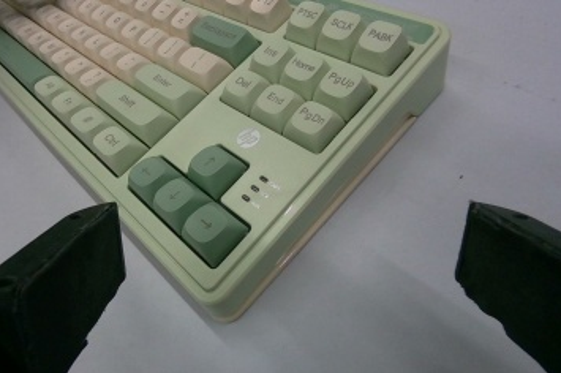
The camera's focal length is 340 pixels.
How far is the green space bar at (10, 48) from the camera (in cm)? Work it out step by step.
Real size ≈ 1.6 cm
Edge pixels: (0, 61), (17, 42)
Apparent size = √((17 - 0)² + (61 - 42)²) = 25 px
Depth = focal length × real size / apparent size = 340 × 1.6 / 25 = 21.8 cm
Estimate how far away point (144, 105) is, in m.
0.160
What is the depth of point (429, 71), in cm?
14.4
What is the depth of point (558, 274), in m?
0.062
